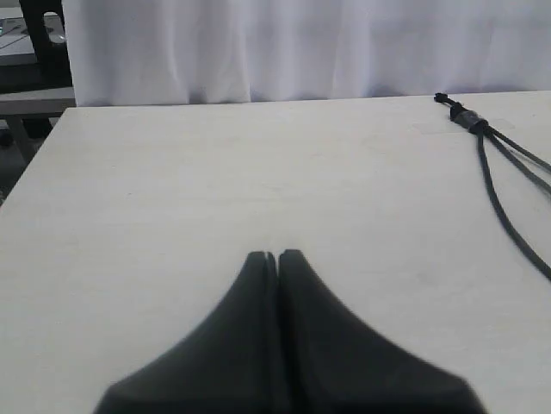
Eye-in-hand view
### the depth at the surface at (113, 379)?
The surface at (113, 379) sits about 284 mm away.

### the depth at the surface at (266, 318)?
The surface at (266, 318) sits about 83 mm away.

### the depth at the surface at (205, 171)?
The surface at (205, 171) sits about 490 mm away.

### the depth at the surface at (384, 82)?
The surface at (384, 82) sits about 653 mm away.

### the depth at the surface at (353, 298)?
The surface at (353, 298) sits about 342 mm away.

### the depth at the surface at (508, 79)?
The surface at (508, 79) sits about 677 mm away.

